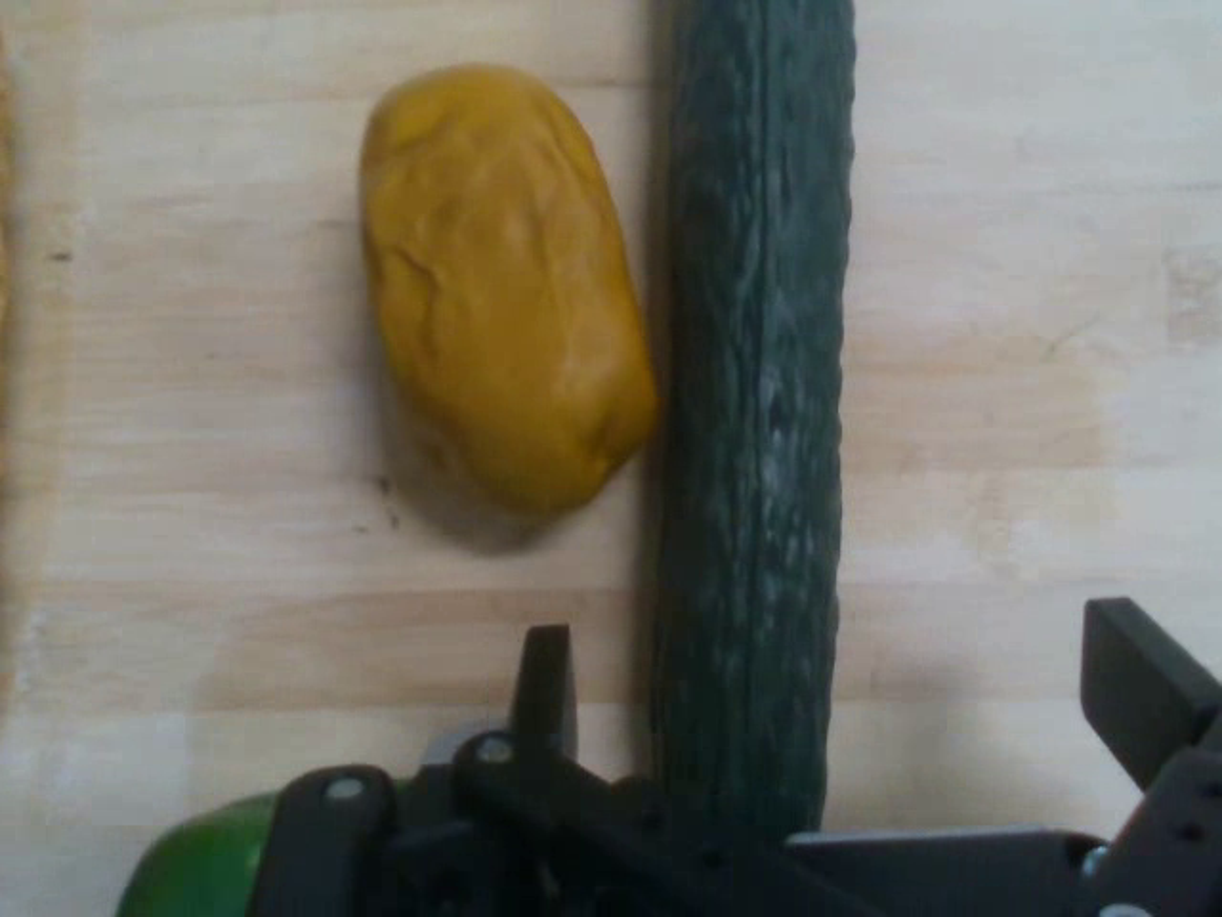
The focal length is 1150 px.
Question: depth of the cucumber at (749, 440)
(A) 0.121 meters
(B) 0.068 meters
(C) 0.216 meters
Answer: (C) 0.216 meters

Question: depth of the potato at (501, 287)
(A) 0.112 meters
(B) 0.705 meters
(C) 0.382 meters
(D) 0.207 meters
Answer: (D) 0.207 meters

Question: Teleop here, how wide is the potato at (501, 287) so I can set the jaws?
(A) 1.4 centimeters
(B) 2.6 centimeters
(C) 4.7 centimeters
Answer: (C) 4.7 centimeters

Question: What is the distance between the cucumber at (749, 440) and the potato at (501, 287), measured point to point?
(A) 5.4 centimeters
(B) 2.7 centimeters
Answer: (A) 5.4 centimeters

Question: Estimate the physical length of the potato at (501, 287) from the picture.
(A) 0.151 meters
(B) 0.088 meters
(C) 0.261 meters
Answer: (B) 0.088 meters

